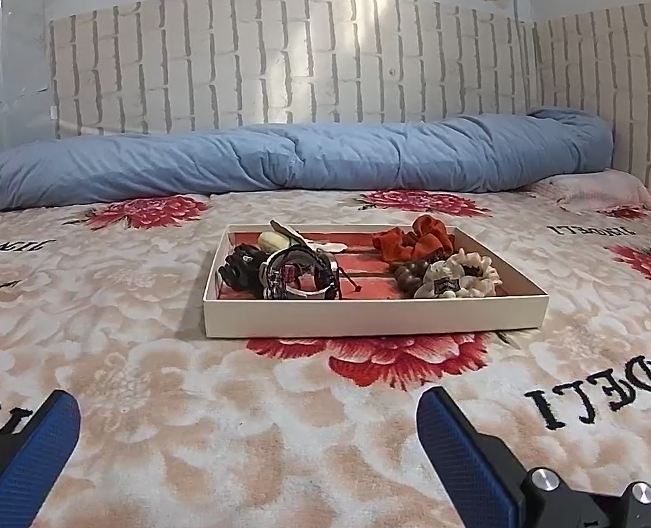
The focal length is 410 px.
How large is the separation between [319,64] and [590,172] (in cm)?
91.7

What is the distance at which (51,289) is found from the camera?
0.395 meters

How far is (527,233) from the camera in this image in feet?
2.198

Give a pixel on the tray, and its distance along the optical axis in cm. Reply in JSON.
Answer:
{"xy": [372, 313], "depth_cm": 33.9}

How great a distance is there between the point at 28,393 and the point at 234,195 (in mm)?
720

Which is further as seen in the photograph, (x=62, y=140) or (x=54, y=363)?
(x=62, y=140)

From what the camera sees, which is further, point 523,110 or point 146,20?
point 523,110

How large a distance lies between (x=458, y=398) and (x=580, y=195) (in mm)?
926

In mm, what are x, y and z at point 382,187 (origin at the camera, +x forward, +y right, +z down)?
(976, 139, -183)

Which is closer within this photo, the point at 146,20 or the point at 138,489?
the point at 138,489

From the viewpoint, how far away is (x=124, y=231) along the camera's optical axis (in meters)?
0.637

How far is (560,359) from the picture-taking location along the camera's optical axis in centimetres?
32.0

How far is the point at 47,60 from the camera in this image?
105.4 cm

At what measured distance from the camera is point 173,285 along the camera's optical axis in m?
0.427

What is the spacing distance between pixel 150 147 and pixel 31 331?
2.325ft

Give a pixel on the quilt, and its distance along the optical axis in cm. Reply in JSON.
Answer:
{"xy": [280, 160], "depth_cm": 93.0}

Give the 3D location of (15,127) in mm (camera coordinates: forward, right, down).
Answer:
(1092, -1062, -507)

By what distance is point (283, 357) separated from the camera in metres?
0.312

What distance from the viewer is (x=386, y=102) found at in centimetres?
135.2
